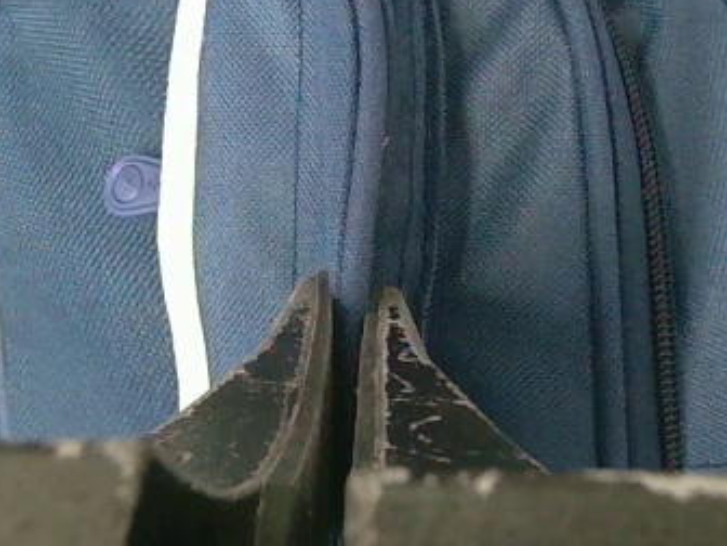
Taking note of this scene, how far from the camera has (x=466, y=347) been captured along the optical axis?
0.523ft

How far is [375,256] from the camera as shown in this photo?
0.492 ft

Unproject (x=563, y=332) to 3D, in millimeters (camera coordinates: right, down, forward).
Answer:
(37, 11, 158)

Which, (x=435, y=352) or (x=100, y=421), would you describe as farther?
(x=100, y=421)

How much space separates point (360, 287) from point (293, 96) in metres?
0.041

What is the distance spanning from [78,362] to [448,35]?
0.106 metres

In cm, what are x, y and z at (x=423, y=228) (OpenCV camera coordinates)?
(1.1, -0.8, 15.7)

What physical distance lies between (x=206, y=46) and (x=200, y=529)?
0.136m

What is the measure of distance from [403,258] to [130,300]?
61 mm

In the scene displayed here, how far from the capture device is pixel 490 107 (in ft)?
0.526

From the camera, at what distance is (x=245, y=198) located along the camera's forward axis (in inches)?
6.36

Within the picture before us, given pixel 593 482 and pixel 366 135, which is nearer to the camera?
pixel 593 482

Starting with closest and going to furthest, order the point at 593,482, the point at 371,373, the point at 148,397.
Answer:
1. the point at 593,482
2. the point at 371,373
3. the point at 148,397

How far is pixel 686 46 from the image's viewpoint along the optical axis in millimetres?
167

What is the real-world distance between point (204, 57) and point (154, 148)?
2.2 cm

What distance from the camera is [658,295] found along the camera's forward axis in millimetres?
162

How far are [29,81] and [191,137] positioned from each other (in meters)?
0.052

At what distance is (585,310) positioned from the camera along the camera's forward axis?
6.21 inches

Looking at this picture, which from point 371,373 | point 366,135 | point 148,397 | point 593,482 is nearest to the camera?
point 593,482

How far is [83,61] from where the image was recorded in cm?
18.3

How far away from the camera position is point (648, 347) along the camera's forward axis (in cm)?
16.0

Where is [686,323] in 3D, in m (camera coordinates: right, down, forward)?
(0.062, 0.010, 0.162)

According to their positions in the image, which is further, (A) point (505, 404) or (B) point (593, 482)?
(A) point (505, 404)
